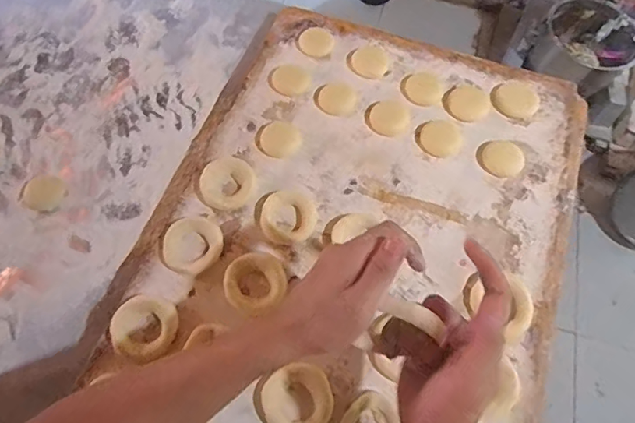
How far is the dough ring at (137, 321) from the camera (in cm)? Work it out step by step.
Edge pixels: (108, 327), (178, 327)
Physical size ≈ 7.2 cm
Apparent size = 178 − 108 = 70 px
Focal length ≈ 480 px
Depth = focal length × physical size ÷ apparent size = 480 × 7.2 ÷ 70 = 49.4 cm
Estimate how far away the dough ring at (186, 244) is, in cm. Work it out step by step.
Edge pixels: (160, 245), (223, 245)
Physical size ≈ 7.0 cm
Apparent size = 223 − 160 = 63 px
Depth = focal length × physical size ÷ apparent size = 480 × 7.0 ÷ 63 = 53.3 cm
